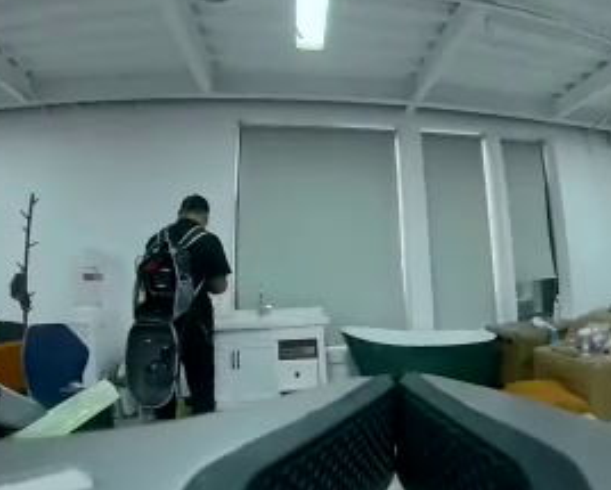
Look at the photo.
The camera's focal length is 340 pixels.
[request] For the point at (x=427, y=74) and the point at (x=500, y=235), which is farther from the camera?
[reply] The point at (x=500, y=235), it's more distant.
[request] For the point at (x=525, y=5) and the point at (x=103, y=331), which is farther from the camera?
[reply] The point at (x=103, y=331), it's more distant.
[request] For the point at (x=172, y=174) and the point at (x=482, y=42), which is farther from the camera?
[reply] The point at (x=172, y=174), it's more distant.
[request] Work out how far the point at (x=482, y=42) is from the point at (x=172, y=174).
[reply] My estimate is 2.88 meters.
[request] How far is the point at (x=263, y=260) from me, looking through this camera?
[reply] Its depth is about 3.17 meters.
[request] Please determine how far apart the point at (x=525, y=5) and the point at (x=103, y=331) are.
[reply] That's roughly 4.06 meters.
